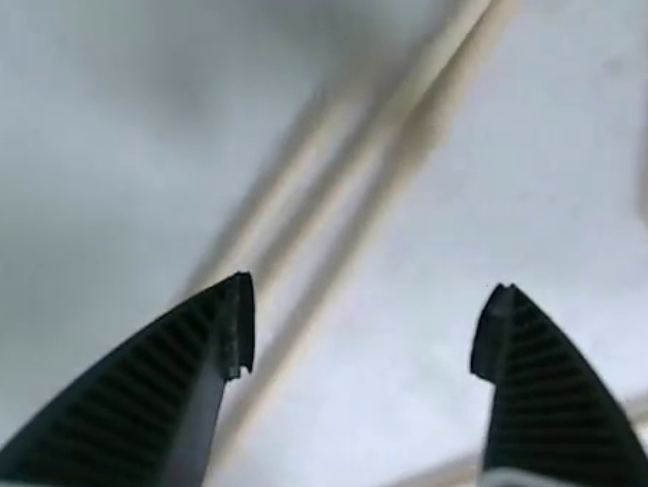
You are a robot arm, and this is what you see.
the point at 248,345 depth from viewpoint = 13 centimetres
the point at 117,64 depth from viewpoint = 14 centimetres
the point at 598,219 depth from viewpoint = 16 centimetres
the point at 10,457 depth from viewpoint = 8 centimetres
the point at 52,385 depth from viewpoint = 17 centimetres
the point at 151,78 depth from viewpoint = 14 centimetres
